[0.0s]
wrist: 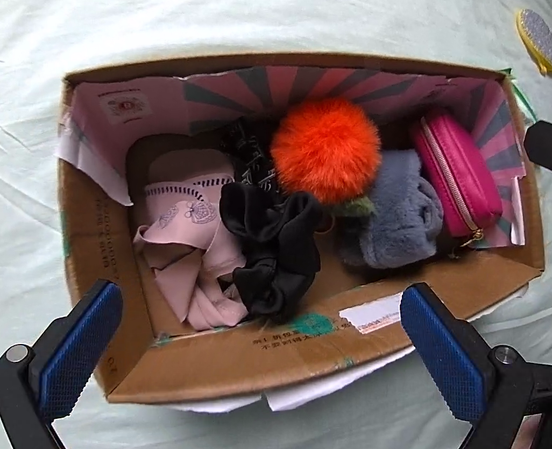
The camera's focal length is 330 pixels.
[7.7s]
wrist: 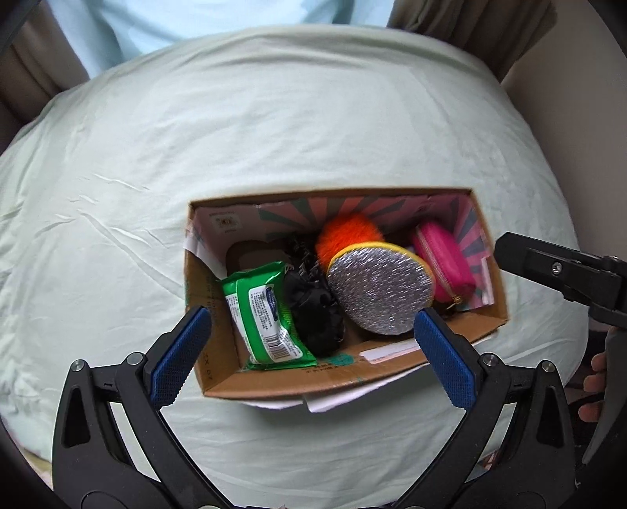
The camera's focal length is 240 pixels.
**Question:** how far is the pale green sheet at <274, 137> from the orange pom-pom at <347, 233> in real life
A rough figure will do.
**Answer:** 0.20 metres

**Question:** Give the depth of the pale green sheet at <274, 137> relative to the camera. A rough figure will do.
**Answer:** 0.32 metres

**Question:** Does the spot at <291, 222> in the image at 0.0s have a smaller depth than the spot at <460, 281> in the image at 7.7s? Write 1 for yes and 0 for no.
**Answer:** 1

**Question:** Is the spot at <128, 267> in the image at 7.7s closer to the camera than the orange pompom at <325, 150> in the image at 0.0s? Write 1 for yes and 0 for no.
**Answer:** 0

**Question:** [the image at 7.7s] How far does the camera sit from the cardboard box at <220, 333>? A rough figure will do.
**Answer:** 0.20 metres

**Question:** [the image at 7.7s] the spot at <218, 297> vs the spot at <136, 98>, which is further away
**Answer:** The spot at <136, 98>

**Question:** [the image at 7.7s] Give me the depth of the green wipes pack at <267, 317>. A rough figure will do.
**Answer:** 0.20 metres

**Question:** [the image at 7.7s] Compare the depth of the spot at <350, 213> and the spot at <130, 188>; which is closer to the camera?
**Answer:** The spot at <350, 213>

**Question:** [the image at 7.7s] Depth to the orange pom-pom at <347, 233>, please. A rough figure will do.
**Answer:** 0.21 metres

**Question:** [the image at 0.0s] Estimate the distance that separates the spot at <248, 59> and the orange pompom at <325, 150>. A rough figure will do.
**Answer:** 0.06 metres

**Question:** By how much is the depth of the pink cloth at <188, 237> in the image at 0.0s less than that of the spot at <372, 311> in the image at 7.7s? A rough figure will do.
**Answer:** 0.03 metres

